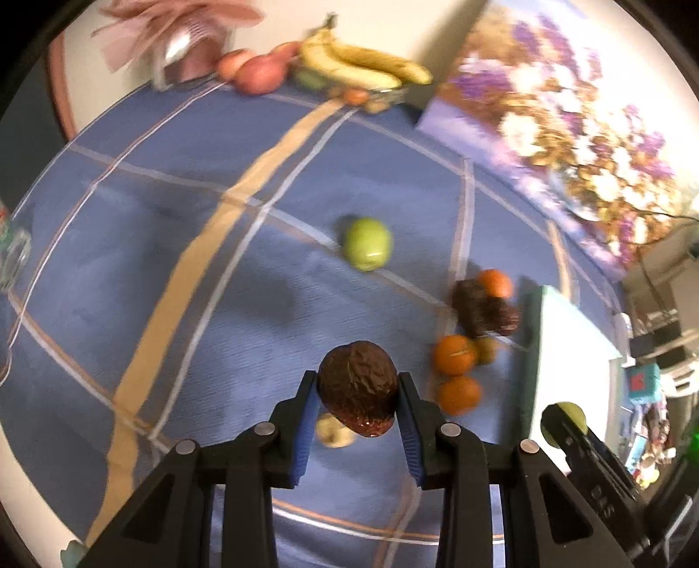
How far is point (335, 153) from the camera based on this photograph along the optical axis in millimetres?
268

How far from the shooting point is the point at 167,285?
0.562ft

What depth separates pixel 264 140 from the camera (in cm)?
24.9

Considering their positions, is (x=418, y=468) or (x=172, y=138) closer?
(x=418, y=468)

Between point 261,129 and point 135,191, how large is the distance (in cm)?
16.2

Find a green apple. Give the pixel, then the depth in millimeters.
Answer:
(367, 243), 204 millimeters

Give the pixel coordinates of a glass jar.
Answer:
[13, 258]

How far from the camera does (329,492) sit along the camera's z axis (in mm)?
155

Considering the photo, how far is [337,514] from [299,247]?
210 mm

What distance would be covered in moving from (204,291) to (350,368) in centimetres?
14.1

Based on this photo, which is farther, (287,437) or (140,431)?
(140,431)

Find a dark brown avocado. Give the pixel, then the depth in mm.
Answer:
(357, 386), 95 mm

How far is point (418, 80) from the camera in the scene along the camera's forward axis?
0.922 ft

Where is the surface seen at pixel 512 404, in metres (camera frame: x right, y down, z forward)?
(0.159, 0.097, 0.222)

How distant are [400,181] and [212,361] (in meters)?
0.263

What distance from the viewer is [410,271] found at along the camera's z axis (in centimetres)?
23.8

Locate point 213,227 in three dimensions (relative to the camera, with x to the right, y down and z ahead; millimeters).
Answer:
(-118, -67, 198)

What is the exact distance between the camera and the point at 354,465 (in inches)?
6.56

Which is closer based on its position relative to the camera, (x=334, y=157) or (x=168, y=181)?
(x=168, y=181)

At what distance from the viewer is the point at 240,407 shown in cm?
16.1
